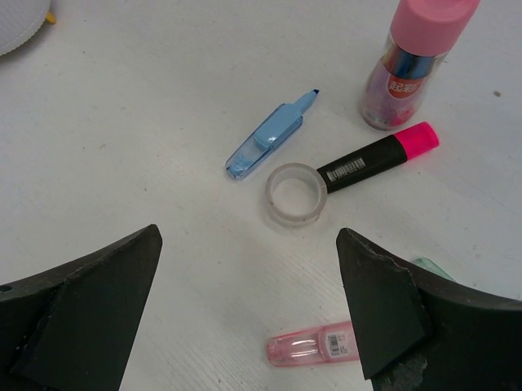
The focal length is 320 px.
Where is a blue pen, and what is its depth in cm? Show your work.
Pixel: (266, 138)
Edge pixels: (229, 176), (317, 88)
Apparent size = sqrt((317 - 229)^2 + (176 - 88)^2) = 124 px
Real size: about 11.9 cm
Distance from the camera = focal length * real size / apparent size = 320 * 11.9 / 124 = 30.7 cm
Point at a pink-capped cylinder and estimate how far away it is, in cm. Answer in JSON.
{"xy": [408, 65], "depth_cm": 21.5}
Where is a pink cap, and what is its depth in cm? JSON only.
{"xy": [418, 140], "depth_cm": 26.7}
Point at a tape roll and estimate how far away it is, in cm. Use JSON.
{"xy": [295, 218], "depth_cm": 25.4}
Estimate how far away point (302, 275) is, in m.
0.254
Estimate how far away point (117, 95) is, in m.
0.326
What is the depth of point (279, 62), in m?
0.324
